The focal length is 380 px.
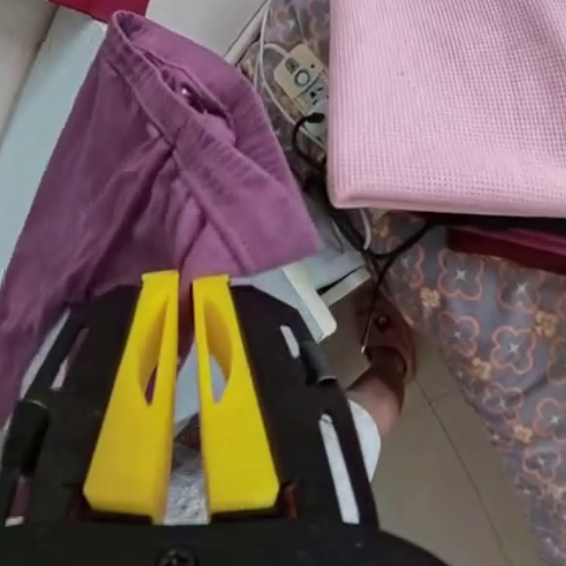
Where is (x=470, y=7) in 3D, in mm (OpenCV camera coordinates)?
(158, -199, 230)

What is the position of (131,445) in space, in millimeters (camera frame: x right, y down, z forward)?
(-27, 31, 63)

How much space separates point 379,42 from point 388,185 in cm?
12.0

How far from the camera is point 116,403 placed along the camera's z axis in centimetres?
7.0

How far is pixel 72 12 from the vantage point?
0.418 metres

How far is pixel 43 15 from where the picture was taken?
43.4 cm

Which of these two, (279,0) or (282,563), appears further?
(279,0)

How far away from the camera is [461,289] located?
496mm

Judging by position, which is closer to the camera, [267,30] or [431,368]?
[267,30]

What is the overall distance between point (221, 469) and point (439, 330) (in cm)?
54.3

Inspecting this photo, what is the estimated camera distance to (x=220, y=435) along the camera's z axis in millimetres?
70

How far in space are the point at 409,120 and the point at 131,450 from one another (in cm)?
24.1

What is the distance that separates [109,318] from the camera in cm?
8.8

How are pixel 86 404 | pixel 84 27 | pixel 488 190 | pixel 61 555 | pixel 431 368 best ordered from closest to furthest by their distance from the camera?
pixel 61 555
pixel 86 404
pixel 488 190
pixel 84 27
pixel 431 368

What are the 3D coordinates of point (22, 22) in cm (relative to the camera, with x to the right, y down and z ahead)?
(-39.3, -43.1, 41.6)

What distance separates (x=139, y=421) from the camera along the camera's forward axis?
6.8 cm

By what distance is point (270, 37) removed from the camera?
0.537 m

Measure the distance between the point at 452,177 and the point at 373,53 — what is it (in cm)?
10.7

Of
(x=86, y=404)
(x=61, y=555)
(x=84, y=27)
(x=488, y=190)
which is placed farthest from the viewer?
(x=84, y=27)

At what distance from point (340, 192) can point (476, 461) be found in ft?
4.294

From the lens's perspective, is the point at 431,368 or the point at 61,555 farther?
the point at 431,368

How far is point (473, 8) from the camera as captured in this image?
0.751 feet

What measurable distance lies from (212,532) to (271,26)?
25.90 inches
